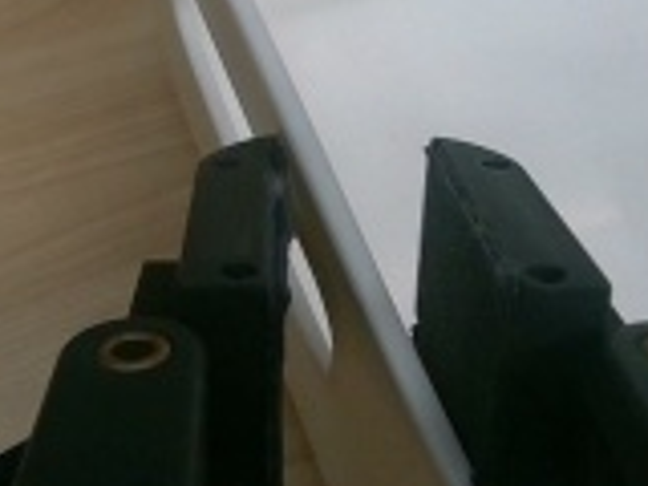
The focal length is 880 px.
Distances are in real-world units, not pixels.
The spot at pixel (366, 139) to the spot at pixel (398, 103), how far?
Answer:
14 millimetres.
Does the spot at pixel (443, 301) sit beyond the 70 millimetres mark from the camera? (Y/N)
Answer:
Y.
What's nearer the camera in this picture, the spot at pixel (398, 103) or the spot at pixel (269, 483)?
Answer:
The spot at pixel (269, 483).
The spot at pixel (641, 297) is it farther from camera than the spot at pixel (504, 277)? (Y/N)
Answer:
Y.
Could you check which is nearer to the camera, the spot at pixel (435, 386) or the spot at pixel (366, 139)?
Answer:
The spot at pixel (435, 386).
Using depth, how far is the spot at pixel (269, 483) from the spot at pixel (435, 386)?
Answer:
20 millimetres.
